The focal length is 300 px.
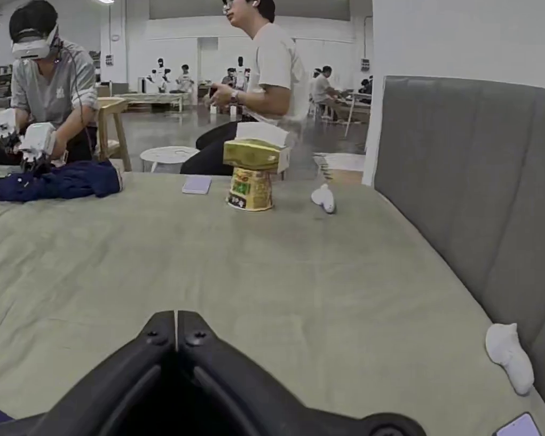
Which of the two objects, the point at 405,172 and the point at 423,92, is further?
the point at 405,172

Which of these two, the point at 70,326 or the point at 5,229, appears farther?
the point at 5,229

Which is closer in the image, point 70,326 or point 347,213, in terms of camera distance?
point 70,326

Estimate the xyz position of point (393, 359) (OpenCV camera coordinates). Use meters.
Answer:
(0.179, 0.195, 0.387)

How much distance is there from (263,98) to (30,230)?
3.156 feet

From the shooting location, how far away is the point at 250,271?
54.5 centimetres

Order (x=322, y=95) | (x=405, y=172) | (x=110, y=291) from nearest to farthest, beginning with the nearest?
(x=110, y=291)
(x=405, y=172)
(x=322, y=95)

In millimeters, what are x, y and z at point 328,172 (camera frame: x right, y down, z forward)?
(547, -422, 2905)

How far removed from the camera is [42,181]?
0.688 metres

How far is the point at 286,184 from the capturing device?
3.323 feet

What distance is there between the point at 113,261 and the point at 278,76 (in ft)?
3.098

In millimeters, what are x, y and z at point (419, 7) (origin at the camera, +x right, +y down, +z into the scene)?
(551, -651, 803)

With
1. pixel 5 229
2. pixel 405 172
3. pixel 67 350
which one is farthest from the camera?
pixel 405 172

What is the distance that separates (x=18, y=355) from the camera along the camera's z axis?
268 millimetres

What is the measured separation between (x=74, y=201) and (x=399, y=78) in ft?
3.377

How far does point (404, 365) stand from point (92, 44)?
10.235 m

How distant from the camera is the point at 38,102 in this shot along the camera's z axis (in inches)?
38.50

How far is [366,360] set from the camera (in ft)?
1.264

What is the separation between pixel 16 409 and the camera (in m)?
0.208

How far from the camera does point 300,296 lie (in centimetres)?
49.8

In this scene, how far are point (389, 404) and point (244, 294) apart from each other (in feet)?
0.909

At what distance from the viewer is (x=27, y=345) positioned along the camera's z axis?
288 millimetres

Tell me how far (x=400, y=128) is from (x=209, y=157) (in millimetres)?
710
